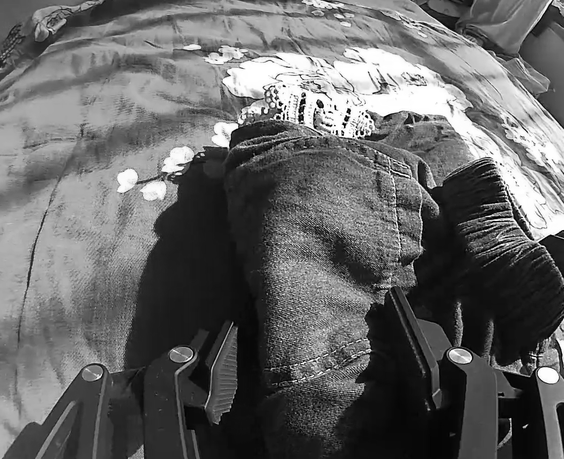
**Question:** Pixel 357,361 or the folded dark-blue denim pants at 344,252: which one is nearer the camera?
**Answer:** Pixel 357,361.

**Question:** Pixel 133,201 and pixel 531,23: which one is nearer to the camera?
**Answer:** Pixel 133,201.

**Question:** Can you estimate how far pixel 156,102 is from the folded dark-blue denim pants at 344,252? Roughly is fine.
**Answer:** 18 cm.

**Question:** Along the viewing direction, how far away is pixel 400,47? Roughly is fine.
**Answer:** 38 cm.

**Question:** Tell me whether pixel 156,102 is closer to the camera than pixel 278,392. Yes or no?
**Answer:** No.

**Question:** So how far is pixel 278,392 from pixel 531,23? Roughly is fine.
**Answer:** 192 cm.

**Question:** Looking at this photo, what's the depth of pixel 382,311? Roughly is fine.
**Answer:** 11 cm.

